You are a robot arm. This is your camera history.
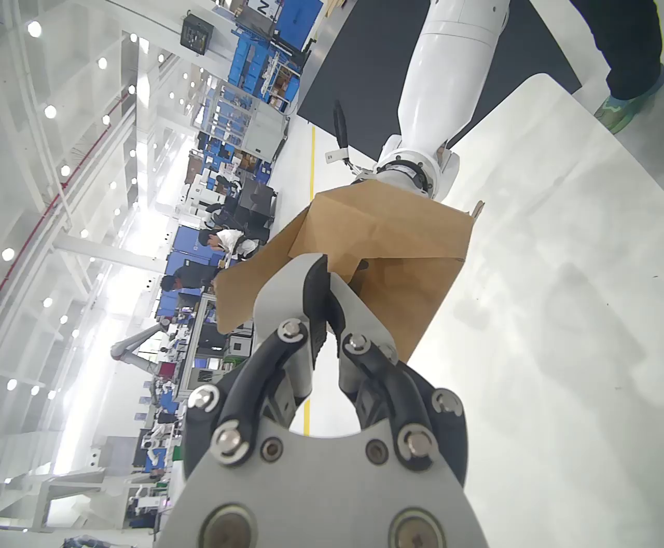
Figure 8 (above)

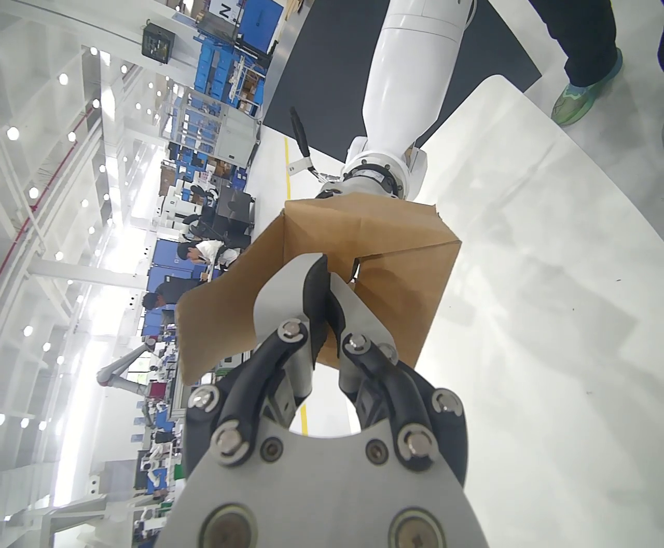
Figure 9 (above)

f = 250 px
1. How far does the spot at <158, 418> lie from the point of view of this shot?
It's 369 cm away.
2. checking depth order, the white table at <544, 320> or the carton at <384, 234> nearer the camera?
That's the carton.
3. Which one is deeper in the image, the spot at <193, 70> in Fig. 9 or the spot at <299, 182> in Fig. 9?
I think the spot at <193, 70> in Fig. 9.
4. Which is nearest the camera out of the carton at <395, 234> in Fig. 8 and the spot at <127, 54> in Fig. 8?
The nearer one is the carton at <395, 234> in Fig. 8.
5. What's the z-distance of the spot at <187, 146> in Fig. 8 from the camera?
636 cm or so.
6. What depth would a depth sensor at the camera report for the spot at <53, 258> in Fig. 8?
Close to 481 cm.
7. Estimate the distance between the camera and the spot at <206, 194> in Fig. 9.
Estimated at 436 cm.
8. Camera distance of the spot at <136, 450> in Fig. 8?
Somewhere near 482 cm.
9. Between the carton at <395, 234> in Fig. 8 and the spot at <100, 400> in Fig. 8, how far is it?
It's about 706 cm.
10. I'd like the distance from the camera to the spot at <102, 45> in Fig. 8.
Its depth is about 467 cm.
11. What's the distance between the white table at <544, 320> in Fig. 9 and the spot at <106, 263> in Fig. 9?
They're about 769 cm apart.
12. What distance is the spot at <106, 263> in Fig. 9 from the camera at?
I'd say 569 cm.
